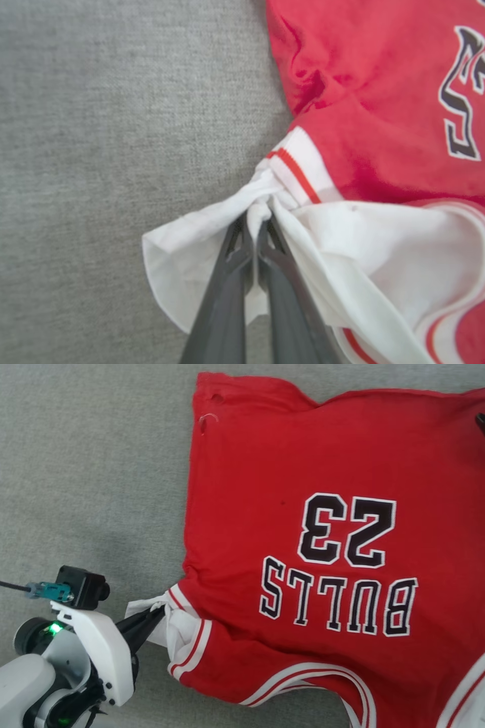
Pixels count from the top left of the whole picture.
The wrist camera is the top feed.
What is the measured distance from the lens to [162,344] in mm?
99

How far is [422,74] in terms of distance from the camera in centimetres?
12.1

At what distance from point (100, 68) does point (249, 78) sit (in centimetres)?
5.2

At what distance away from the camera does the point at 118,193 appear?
92 millimetres

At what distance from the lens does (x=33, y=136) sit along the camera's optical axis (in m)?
0.09

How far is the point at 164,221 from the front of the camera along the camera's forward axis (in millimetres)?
95

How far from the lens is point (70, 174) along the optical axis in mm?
89

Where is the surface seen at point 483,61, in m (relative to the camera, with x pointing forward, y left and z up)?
(0.135, -0.136, 0.068)

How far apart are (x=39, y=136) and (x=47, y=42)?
0.102ft

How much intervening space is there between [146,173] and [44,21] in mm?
61

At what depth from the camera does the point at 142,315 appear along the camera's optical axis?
9.7 centimetres

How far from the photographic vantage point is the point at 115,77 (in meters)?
0.09

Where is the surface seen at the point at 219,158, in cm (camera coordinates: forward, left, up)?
(9.8, 0.8, 0.9)

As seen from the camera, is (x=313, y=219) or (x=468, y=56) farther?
(x=468, y=56)

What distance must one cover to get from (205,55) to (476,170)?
0.479ft

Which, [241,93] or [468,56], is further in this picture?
[468,56]
